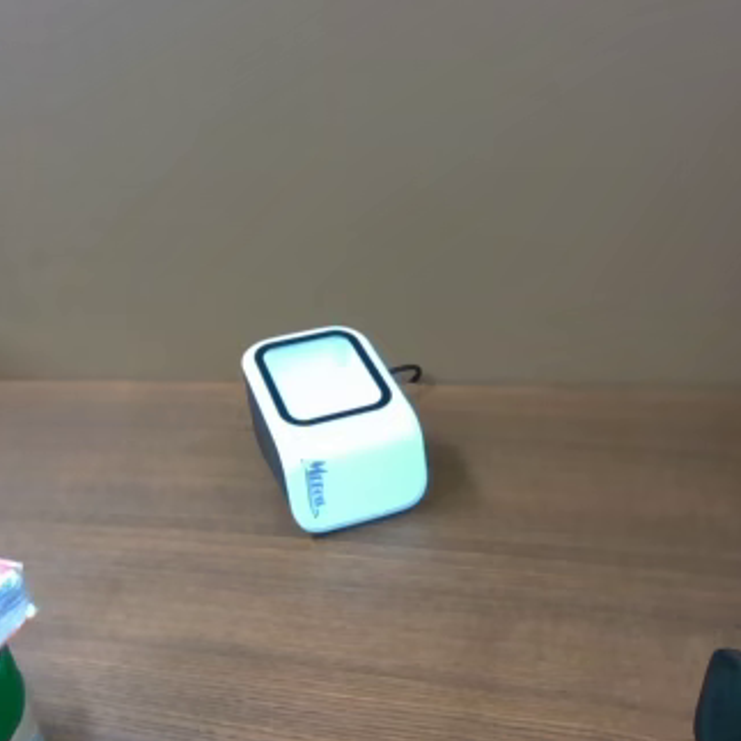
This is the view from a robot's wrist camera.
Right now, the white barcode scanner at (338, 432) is 0.35 m from the gripper tips.
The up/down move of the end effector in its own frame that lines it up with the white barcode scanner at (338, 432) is 0.12 m down.
